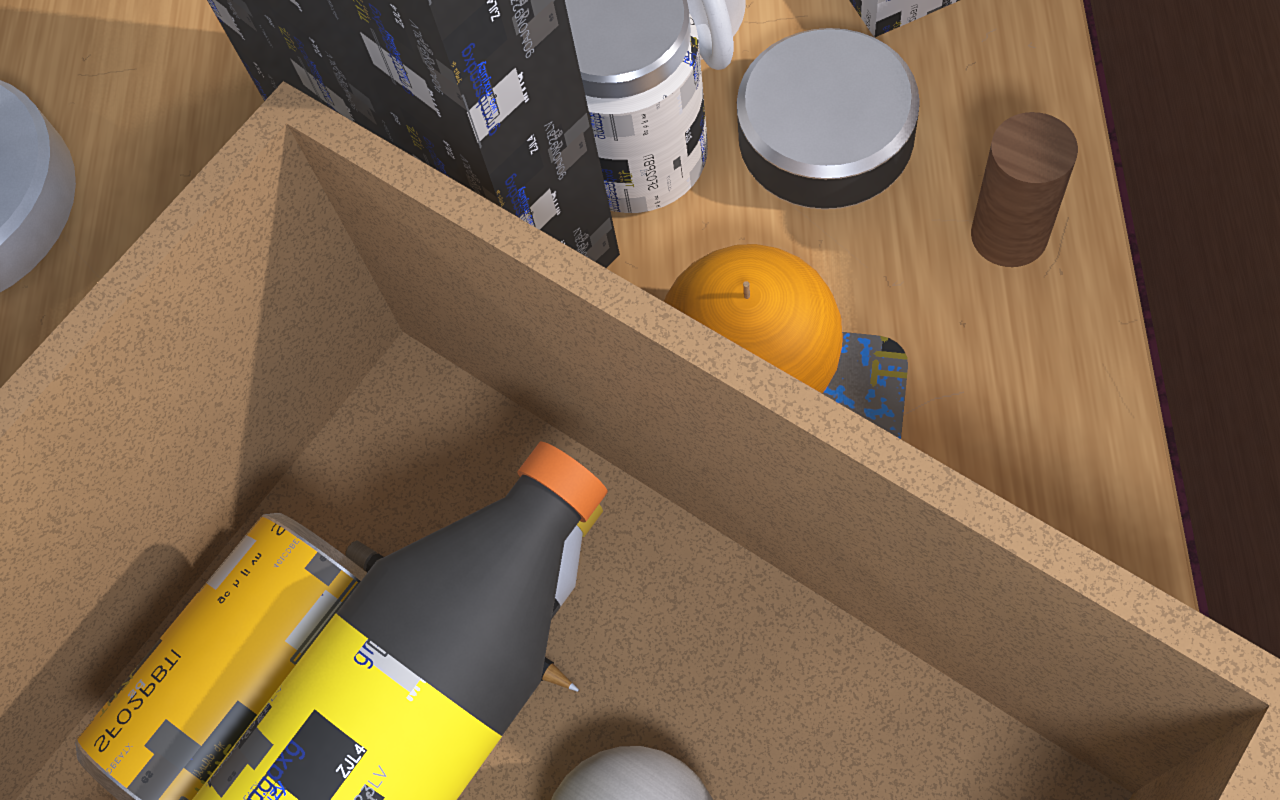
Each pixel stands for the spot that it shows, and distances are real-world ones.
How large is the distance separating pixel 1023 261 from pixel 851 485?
9.25 inches

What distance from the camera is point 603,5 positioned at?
0.591m

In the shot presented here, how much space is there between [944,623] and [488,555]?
0.172 meters

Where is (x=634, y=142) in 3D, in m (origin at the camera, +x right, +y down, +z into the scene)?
(-0.002, -0.114, 0.612)

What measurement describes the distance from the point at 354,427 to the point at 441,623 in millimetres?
214

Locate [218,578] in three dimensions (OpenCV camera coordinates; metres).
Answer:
(-0.154, 0.065, 0.505)

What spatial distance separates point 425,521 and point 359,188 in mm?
166

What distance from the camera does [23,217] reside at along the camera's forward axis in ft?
2.185

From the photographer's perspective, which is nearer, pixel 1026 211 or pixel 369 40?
pixel 369 40

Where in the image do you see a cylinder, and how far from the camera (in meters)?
(1023, 188), 0.581 meters

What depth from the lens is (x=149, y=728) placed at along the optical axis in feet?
1.556

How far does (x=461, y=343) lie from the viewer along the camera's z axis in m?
0.604

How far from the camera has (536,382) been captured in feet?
1.905

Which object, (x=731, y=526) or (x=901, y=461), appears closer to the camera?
(x=901, y=461)

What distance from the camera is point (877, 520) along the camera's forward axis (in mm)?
460

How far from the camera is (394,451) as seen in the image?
627 millimetres

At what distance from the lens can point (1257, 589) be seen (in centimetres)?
118.8

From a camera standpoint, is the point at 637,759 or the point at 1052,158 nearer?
the point at 637,759
